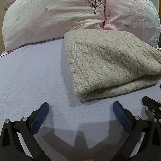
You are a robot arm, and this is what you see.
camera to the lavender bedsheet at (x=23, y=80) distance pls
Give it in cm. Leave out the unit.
14.0
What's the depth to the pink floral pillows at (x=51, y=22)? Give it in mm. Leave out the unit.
203
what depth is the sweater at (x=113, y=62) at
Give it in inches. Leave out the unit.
4.1
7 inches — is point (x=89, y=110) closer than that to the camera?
Yep.
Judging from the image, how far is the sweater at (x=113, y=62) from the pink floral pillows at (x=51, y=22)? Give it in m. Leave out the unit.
0.258
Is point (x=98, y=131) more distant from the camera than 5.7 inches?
Nope.
